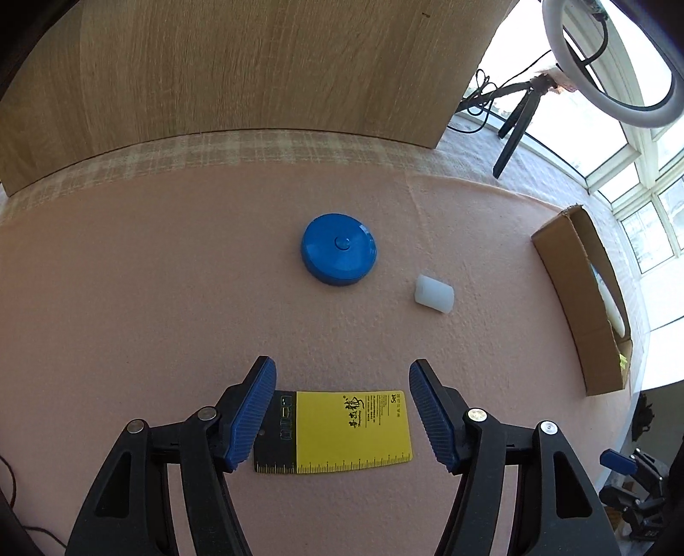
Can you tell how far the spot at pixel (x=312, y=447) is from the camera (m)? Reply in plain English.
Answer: The spot at pixel (x=312, y=447) sits about 0.137 meters away.
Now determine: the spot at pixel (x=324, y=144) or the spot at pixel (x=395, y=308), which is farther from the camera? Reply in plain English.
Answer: The spot at pixel (x=324, y=144) is the more distant one.
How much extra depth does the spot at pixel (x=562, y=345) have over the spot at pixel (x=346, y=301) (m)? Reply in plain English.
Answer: Just about 0.068 meters.
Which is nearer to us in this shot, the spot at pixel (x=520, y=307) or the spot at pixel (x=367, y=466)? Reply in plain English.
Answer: Going with the spot at pixel (x=367, y=466).
